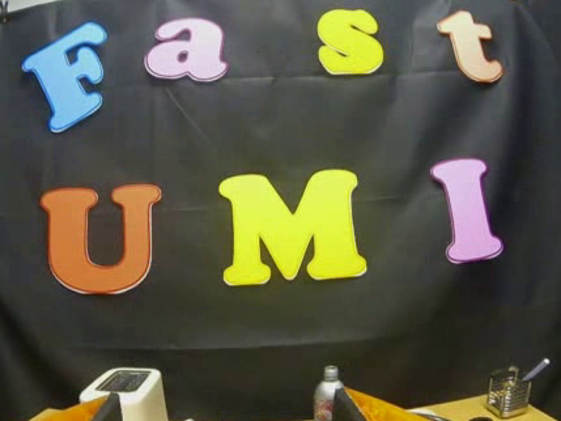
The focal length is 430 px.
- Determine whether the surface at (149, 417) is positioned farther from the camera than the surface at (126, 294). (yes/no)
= no
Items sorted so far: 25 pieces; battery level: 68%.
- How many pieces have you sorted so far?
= You asked about the sorting count, and I have sorted 25 pieces so far.
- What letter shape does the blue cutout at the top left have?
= A capital F
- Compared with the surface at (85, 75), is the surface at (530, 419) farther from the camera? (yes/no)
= no
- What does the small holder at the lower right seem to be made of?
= Metal, possibly mesh
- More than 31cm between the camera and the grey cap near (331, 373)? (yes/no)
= yes
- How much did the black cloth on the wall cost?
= I can't tell the cloth's price from a photo.
